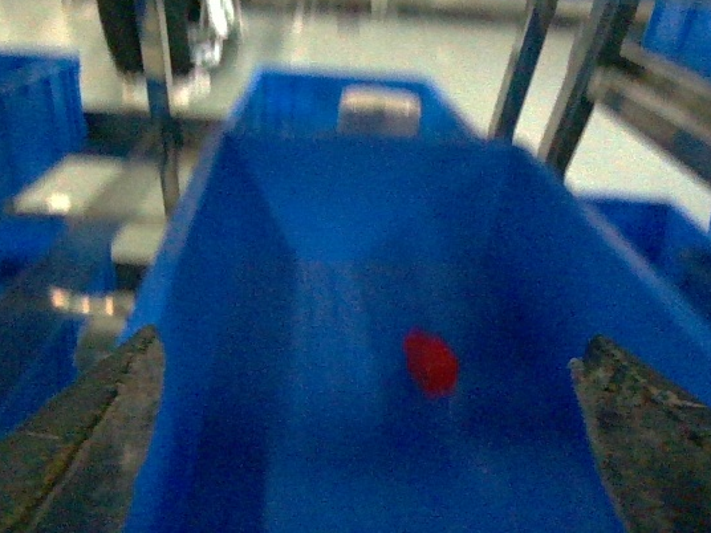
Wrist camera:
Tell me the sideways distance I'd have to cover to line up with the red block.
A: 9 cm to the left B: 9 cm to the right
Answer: B
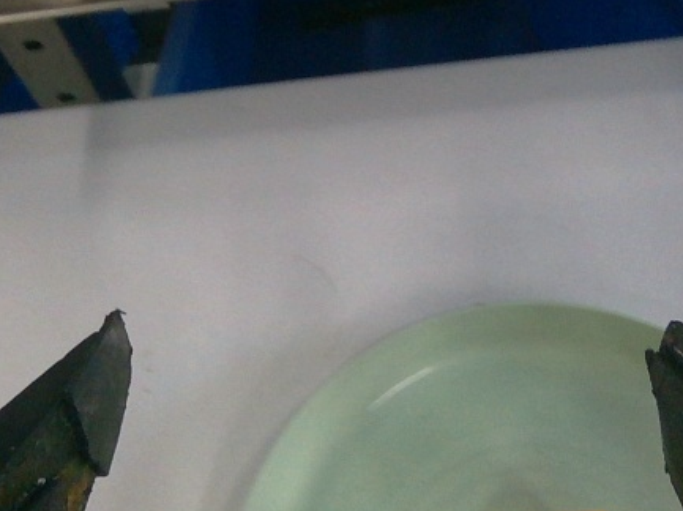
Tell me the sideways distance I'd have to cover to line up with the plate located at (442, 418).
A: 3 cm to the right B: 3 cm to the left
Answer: A
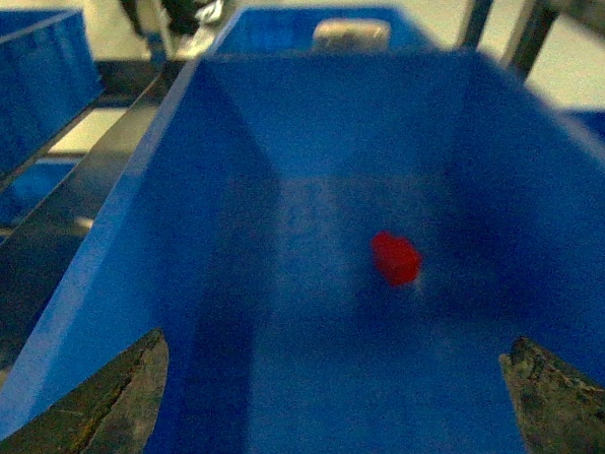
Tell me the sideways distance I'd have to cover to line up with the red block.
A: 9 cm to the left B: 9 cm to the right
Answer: B
